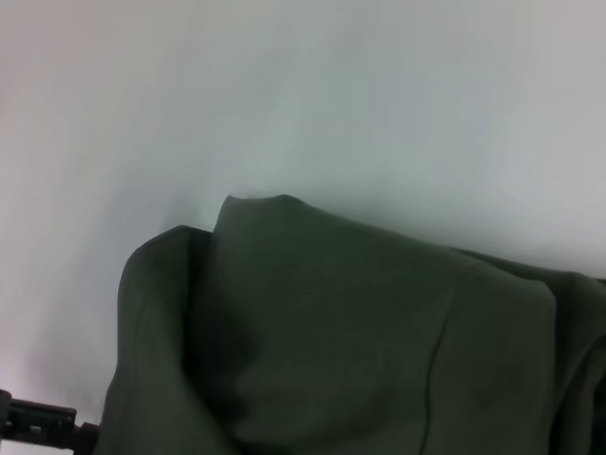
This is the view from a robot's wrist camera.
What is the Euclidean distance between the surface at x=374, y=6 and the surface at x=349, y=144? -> 0.087m
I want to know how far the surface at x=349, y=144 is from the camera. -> 0.352m
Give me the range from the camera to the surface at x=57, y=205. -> 0.454m
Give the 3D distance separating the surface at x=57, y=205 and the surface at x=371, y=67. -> 0.247m
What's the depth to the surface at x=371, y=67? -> 0.360m
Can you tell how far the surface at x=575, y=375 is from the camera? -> 0.246m
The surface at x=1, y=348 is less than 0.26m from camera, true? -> No
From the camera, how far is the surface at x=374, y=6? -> 0.372m
